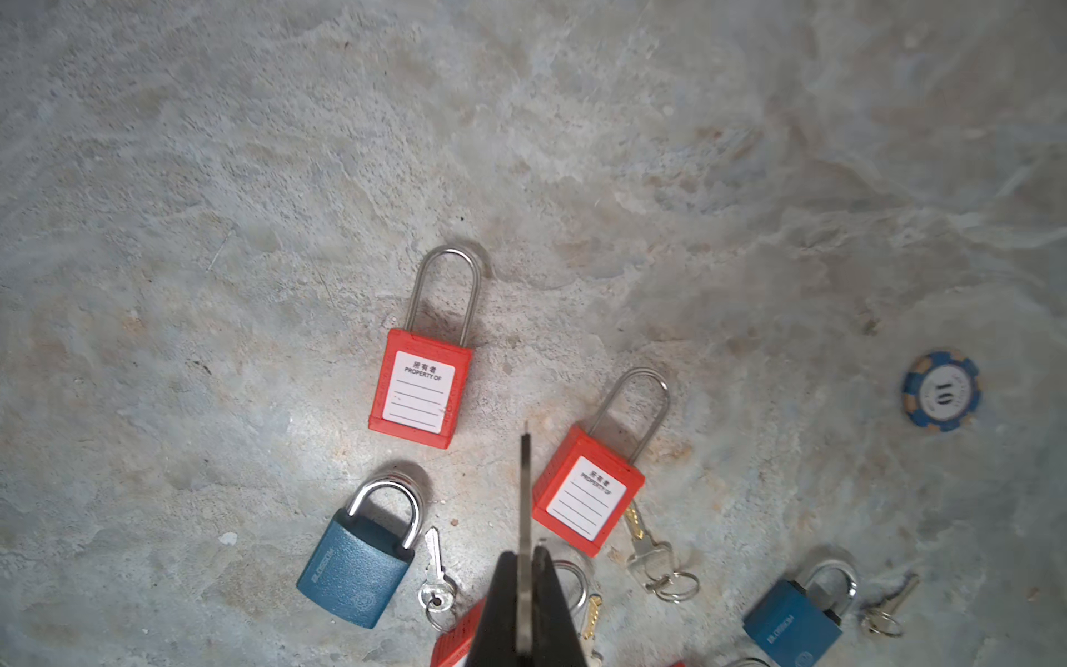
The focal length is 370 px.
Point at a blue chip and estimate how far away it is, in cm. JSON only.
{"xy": [942, 390], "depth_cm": 19.7}
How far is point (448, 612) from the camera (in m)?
0.203
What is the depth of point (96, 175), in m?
0.178
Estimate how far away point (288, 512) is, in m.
0.196
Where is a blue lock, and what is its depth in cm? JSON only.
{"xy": [794, 631], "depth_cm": 19.5}
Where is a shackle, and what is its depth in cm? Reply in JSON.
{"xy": [439, 251], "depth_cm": 18.0}
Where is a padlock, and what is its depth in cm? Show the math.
Pixel: (361, 559)
Opposite edges: (330, 522), (408, 566)
Span in pixels = √((408 − 330)² + (566 − 522)²) = 90 px
Physical span ≈ 4.3 cm
Distance = focal length × physical span ÷ span in pixels = 370 × 4.3 ÷ 90 = 17.7 cm
